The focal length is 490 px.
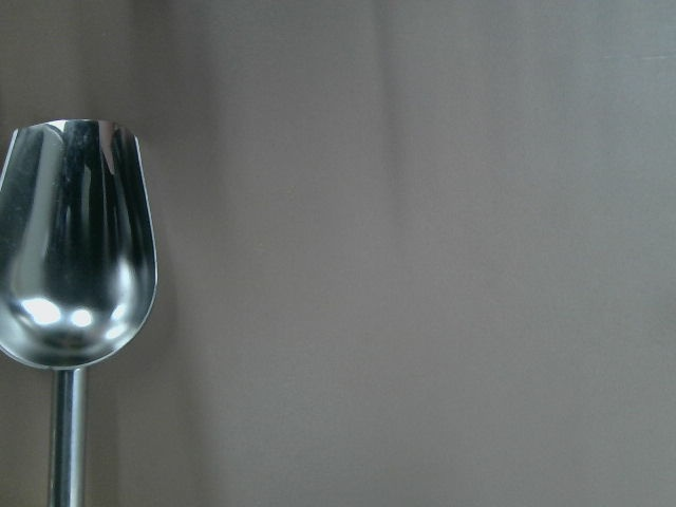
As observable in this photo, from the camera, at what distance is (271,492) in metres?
0.34

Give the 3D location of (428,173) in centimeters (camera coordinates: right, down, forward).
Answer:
(6.0, -5.3, 33.2)

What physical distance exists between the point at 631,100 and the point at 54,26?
0.38m

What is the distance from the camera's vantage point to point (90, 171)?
0.952 feet

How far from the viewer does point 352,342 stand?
0.34m

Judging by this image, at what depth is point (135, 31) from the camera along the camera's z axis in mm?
302

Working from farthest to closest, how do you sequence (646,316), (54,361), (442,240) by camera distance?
(646,316) > (442,240) > (54,361)

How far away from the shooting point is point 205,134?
0.31 m

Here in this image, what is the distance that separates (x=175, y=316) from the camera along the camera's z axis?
0.32m

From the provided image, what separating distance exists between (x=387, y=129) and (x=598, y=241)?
0.568ft

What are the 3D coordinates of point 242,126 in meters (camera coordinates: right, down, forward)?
(-0.062, -0.081, 0.315)

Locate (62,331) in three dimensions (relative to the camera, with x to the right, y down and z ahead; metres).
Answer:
(-0.157, 0.045, 0.276)

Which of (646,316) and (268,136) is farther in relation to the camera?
(646,316)

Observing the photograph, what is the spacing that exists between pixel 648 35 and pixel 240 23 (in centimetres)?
28.1

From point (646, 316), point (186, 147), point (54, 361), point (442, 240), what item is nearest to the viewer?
point (54, 361)

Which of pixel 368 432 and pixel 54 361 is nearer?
pixel 54 361

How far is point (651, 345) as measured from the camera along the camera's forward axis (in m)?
0.36

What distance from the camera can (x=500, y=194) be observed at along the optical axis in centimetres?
33.9

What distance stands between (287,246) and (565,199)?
19.8 centimetres

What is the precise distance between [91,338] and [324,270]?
0.479 feet

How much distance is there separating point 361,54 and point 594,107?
6.59 inches

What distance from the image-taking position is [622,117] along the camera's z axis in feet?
1.13
